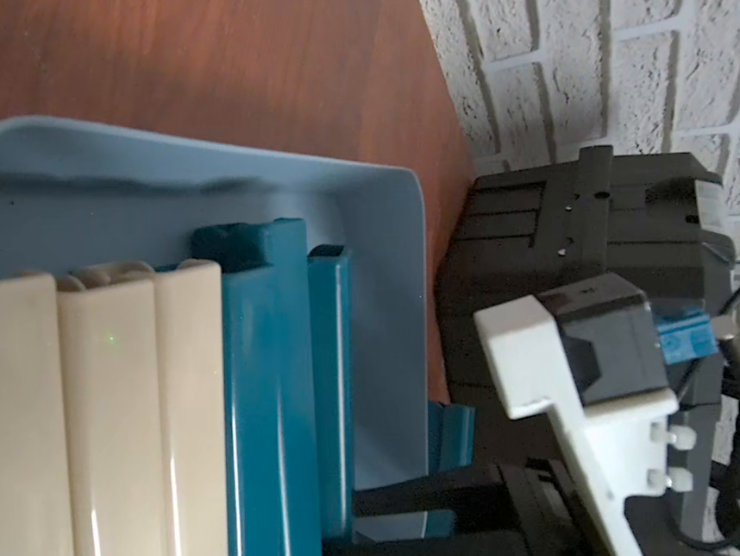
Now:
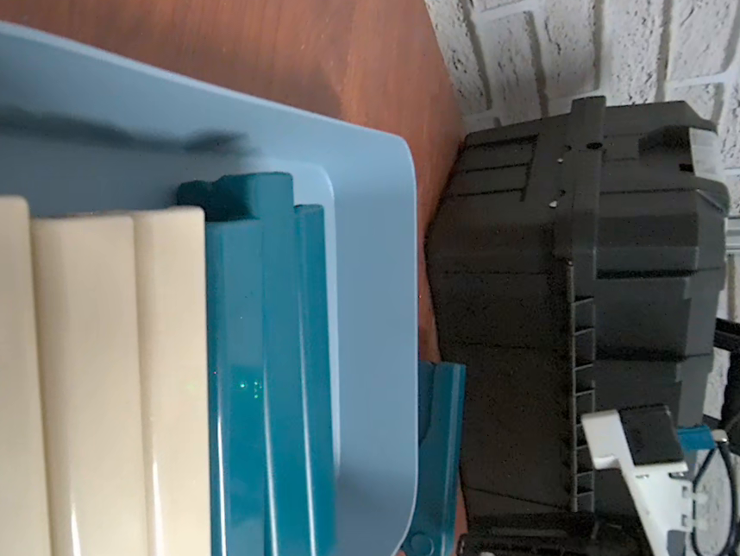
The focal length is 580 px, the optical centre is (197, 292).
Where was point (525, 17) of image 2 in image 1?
[534, 68]
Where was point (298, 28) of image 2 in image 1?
[317, 88]
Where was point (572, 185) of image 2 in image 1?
[579, 233]
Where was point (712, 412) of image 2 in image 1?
[721, 458]
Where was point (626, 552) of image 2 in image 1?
moved
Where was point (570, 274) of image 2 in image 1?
hidden
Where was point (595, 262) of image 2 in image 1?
hidden
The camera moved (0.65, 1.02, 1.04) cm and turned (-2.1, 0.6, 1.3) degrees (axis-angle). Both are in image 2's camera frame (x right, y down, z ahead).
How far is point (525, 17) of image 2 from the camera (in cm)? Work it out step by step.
Match in image 1: (534, 68)
Lens distortion: small, but non-square pixels can throw off triangulation
Estimated depth: about 50.4 cm
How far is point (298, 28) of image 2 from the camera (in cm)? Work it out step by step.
Match in image 1: (317, 88)
Lens distortion: small, but non-square pixels can throw off triangulation
Estimated depth: about 27.6 cm
